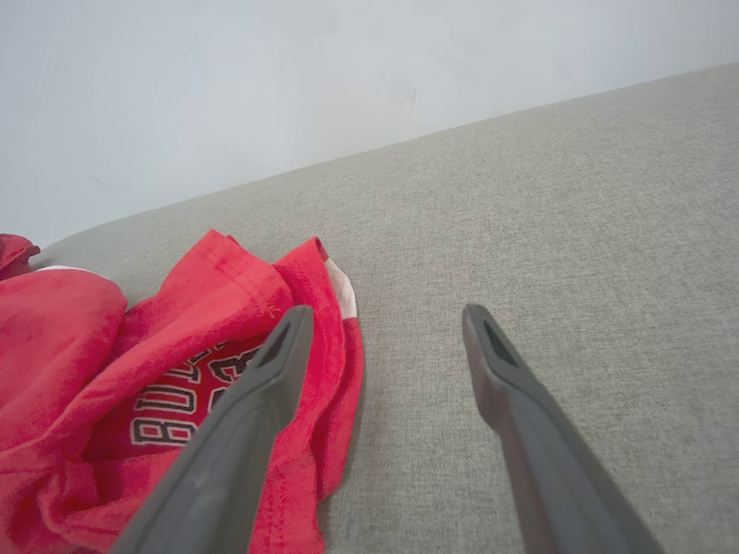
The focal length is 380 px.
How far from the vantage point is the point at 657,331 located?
0.411ft

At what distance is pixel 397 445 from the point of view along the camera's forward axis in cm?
13.2

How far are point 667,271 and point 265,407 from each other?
6.08 inches

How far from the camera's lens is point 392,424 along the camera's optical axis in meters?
0.14

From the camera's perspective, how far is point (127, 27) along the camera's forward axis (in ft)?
1.59

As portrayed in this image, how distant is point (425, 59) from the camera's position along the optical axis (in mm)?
442

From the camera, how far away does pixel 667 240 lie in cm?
15.0

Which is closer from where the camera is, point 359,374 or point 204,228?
point 359,374

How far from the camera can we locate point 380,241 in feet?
0.71

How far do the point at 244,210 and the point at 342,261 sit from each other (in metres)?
0.15

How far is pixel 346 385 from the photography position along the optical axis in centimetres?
15.0

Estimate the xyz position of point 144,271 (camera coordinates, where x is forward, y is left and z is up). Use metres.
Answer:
(0.293, 0.167, 0.004)

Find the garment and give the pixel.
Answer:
(24, 361)

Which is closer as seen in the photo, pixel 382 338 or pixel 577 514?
pixel 577 514

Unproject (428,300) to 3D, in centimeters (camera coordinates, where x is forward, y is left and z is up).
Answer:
(17.2, -2.7, -1.1)

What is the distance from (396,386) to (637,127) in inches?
8.77

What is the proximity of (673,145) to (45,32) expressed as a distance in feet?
2.37

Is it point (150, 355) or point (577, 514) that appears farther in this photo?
point (150, 355)
